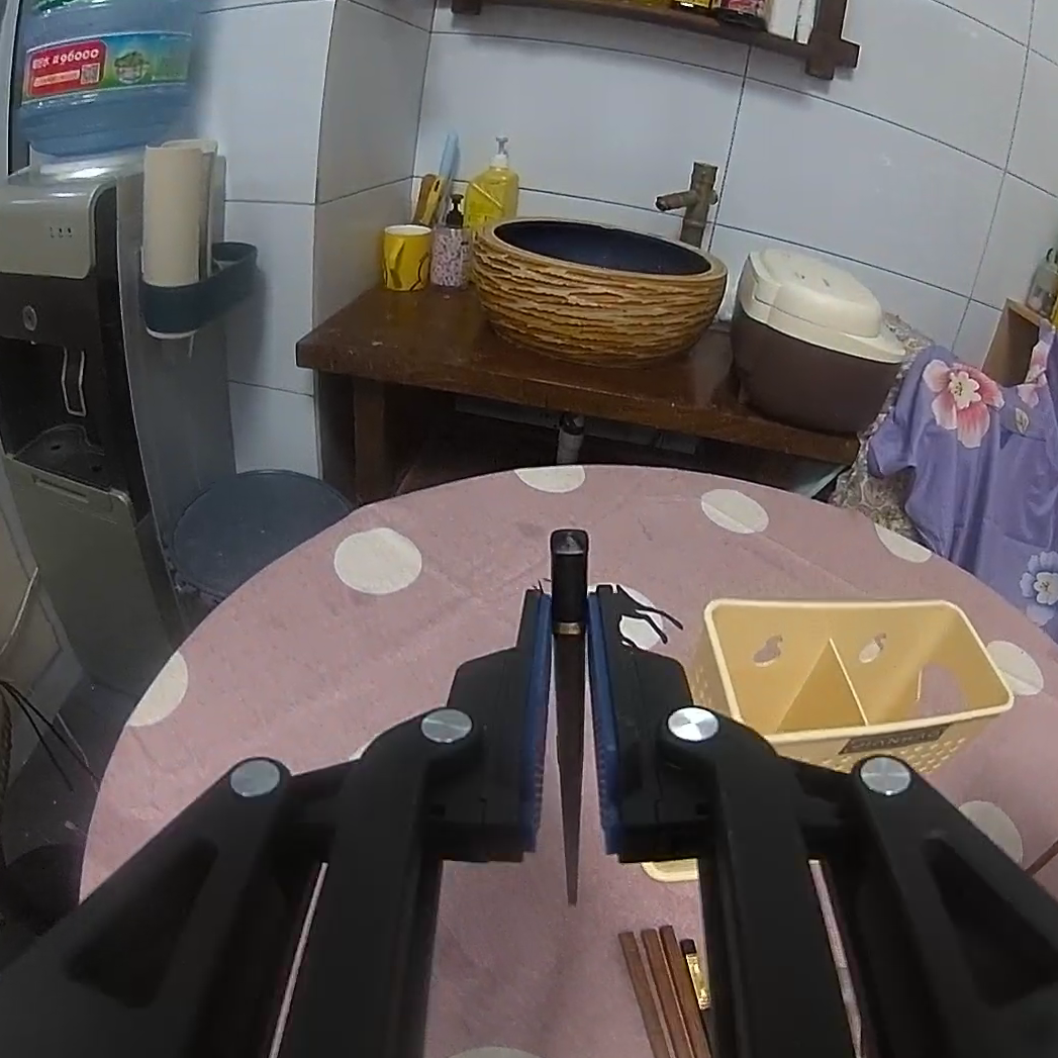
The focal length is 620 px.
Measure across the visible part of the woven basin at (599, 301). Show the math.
Physical span ≈ 36.1 cm
Opposite edges: (468, 278), (718, 310)
Span in the image = √((718 − 468)² + (310 − 278)²) = 252 px
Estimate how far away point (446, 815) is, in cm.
6.2
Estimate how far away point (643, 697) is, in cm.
8.4
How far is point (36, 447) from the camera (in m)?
0.693
